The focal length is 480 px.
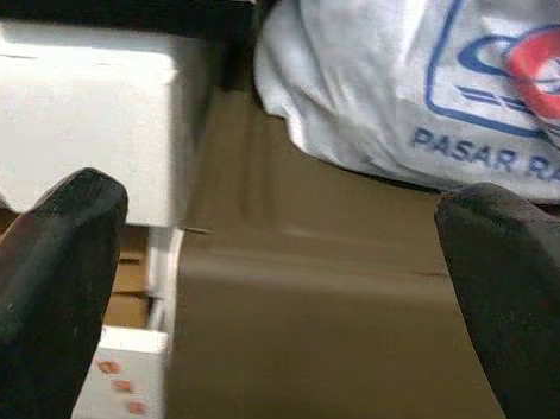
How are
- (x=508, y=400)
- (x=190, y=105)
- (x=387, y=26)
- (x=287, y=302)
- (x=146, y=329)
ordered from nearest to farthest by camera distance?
(x=508, y=400)
(x=287, y=302)
(x=387, y=26)
(x=190, y=105)
(x=146, y=329)

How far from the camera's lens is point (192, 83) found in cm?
40.8

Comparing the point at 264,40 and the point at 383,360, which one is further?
the point at 264,40

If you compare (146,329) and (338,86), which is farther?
(146,329)

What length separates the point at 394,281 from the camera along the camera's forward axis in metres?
0.252

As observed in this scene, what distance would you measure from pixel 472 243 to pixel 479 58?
0.266 m

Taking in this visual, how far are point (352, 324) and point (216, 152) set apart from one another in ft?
0.473

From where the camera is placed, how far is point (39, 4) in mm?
333

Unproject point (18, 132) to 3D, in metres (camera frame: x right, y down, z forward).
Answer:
(-0.225, -0.066, 0.390)

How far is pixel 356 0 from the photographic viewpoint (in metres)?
0.325

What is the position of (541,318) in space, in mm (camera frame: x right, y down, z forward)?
(37, 16, 73)

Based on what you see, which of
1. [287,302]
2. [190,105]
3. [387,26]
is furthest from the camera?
[190,105]

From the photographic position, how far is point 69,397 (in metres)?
0.073

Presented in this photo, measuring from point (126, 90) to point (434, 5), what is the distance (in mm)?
233

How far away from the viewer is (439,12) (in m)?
0.307

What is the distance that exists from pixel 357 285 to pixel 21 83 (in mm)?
306

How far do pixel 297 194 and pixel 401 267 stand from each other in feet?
0.301

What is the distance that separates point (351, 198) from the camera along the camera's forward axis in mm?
332

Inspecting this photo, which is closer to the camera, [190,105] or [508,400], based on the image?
[508,400]

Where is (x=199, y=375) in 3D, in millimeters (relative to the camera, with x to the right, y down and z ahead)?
(-44, 88, 257)

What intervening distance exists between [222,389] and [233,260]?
73 millimetres

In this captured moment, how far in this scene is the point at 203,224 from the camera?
0.258 metres

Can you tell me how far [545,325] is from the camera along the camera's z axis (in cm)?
7.2
